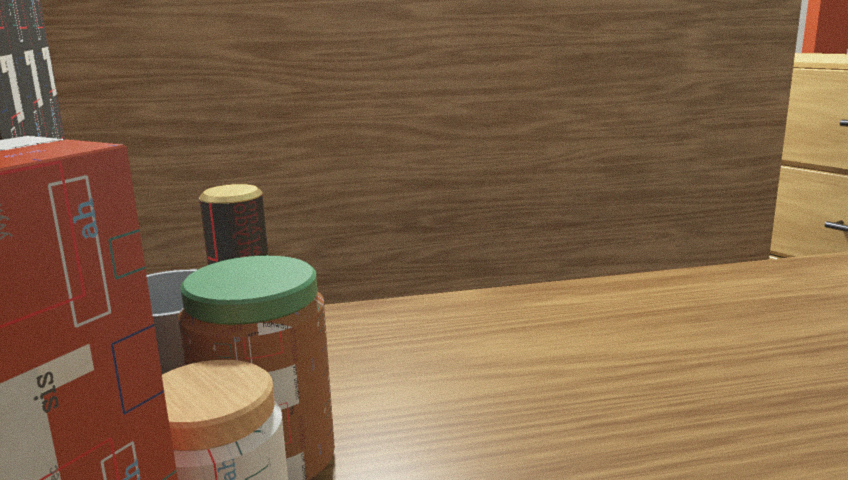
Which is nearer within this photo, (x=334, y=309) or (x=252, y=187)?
(x=252, y=187)

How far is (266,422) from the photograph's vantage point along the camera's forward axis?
1.119ft

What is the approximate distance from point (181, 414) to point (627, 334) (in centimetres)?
41.9

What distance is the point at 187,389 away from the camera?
0.342m

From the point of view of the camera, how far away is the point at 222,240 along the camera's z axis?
1.951ft

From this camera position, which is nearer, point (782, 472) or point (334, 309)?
point (782, 472)

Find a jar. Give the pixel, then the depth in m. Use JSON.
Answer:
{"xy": [272, 337], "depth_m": 0.390}

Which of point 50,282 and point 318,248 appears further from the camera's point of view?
point 318,248

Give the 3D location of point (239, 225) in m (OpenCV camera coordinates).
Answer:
(-0.155, -0.012, 0.593)

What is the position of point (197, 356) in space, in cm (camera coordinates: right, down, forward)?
(-12.7, 6.6, 39.6)

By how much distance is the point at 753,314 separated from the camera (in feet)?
2.153

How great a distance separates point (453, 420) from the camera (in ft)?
1.630

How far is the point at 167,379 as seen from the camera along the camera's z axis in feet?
1.157

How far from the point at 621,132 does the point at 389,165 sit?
0.348 m

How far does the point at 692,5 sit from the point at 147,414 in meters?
0.966

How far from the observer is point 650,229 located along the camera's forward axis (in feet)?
3.589

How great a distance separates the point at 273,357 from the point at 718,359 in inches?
14.64

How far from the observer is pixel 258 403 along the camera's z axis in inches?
13.02
